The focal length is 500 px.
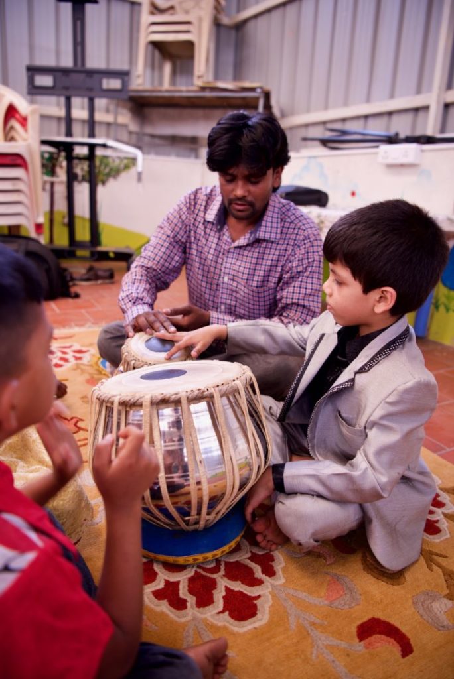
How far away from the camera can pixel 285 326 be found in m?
1.59

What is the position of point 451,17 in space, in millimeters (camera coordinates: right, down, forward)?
(1514, -2178, 3383)

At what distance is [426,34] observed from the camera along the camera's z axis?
3832 millimetres

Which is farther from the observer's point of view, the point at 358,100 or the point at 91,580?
the point at 358,100

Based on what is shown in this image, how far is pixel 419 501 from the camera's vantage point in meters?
1.23

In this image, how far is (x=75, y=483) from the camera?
1.25m

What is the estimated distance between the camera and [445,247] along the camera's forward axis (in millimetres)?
1224

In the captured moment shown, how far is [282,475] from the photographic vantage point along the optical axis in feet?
3.98

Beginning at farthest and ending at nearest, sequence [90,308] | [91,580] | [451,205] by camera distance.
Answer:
[90,308] > [451,205] > [91,580]

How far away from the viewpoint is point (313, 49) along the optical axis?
5066 mm

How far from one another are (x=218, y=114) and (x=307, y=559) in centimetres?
528

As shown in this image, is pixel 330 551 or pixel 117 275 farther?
pixel 117 275

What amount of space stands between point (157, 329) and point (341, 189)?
240 centimetres

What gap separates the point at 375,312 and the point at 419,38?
12.1ft

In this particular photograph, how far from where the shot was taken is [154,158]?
5488 millimetres

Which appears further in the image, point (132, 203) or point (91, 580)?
point (132, 203)

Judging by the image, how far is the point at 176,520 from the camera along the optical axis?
1.12 m

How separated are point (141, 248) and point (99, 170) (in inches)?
38.3

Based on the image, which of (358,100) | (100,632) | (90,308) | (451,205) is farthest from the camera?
(358,100)

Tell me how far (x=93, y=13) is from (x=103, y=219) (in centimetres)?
247

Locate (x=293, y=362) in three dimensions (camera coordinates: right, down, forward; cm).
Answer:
(23, 8, 172)

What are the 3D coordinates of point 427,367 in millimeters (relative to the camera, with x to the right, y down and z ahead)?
(1066, 146, 2656)

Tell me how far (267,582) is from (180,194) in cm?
483
